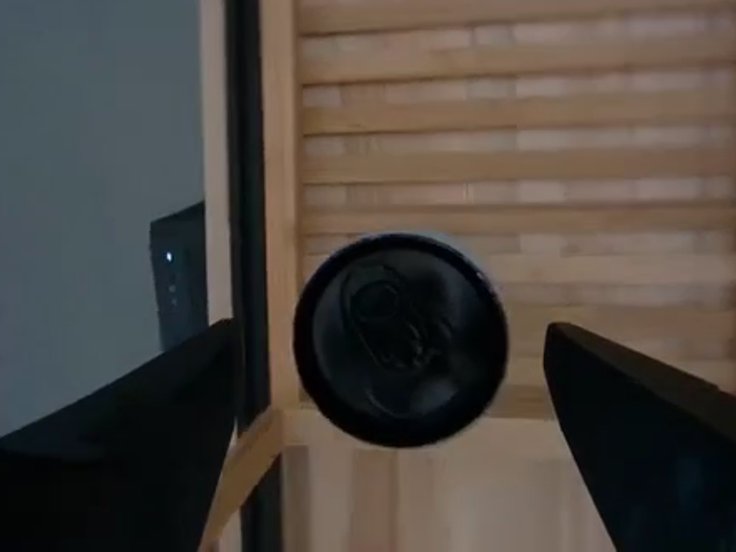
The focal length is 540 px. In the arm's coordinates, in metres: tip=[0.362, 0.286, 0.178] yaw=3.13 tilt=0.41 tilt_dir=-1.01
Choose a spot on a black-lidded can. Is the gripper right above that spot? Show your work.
Black-lidded can: pixel (398, 323)
Where the gripper would land: (425, 332)
Gap right in the image ≈ -0.006 m
Gap up in the image ≈ 0.002 m
Image right, in the arm's axes = (cos(yaw), sin(yaw)) = (cos(3.13), sin(3.13)) = (-1.000, 0.012)
Image up, in the arm's axes = (-sin(yaw), cos(yaw)) = (-0.012, -1.000)
Move = gap right × image right + gap up × image up = -0.006 × (-1.000, 0.012) + 0.002 × (-0.012, -1.000) = (0.006, -0.002) m
Goal = tip + move = (0.362, 0.286) + (0.006, -0.002) = (0.368, 0.284) m
Length of the move = √(0.006² + (-0.002)²) = 0.006 m
Lined up (within 0.02 m)? 0.006 < 0.02, so yes
